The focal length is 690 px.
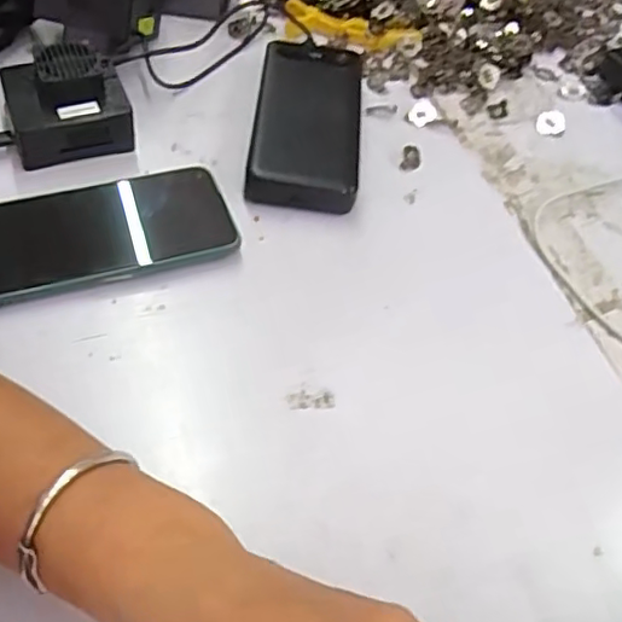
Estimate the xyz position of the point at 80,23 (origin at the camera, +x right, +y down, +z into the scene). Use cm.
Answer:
(-16.8, -20.7, 48.9)

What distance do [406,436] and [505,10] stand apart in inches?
16.25

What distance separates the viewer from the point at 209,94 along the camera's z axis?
0.518 meters

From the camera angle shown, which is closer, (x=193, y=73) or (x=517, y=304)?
(x=517, y=304)

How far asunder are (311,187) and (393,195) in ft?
0.223

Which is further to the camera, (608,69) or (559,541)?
(608,69)

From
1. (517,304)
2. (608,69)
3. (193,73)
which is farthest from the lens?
(608,69)

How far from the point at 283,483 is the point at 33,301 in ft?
0.576

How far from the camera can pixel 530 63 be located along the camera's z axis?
1.960 feet

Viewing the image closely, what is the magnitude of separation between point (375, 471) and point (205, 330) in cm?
12.1

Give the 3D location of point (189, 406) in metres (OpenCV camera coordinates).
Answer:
(-0.066, 0.050, 0.361)

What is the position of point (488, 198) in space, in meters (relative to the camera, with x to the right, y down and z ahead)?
(0.119, -0.076, 0.494)

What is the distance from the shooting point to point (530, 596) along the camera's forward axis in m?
0.329

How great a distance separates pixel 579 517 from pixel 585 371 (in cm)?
9.3

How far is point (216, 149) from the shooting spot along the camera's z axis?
479 mm

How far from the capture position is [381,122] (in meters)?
0.527

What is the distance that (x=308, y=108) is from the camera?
48.3 cm

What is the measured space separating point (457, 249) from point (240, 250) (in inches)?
5.54

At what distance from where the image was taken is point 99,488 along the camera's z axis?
0.236 metres

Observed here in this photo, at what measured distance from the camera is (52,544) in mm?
224

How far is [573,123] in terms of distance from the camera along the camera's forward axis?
56.1 centimetres

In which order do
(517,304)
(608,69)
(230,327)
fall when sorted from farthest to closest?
(608,69)
(517,304)
(230,327)
